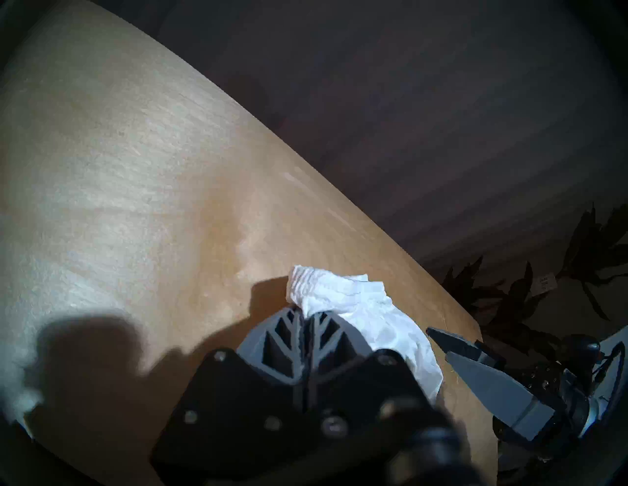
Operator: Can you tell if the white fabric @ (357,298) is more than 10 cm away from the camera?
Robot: Yes
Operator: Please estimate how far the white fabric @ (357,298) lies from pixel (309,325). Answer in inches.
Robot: 1.8 in
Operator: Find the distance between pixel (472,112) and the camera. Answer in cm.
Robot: 66.7 cm
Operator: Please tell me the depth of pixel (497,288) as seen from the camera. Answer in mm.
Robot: 1001 mm
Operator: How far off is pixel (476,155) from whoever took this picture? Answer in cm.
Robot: 77.5 cm
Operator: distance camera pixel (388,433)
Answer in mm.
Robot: 47 mm
